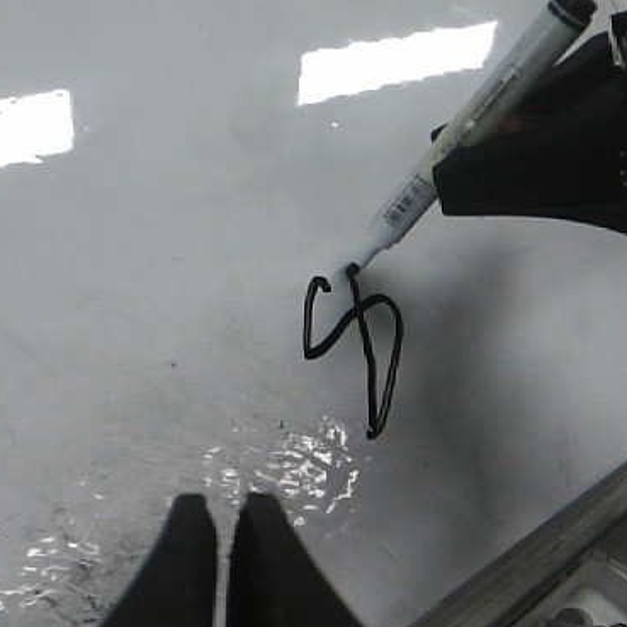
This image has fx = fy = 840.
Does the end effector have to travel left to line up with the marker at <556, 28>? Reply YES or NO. NO
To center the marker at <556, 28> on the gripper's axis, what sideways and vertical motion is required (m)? right: 0.112 m; up: 0.063 m
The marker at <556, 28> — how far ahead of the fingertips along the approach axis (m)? about 0.196 m
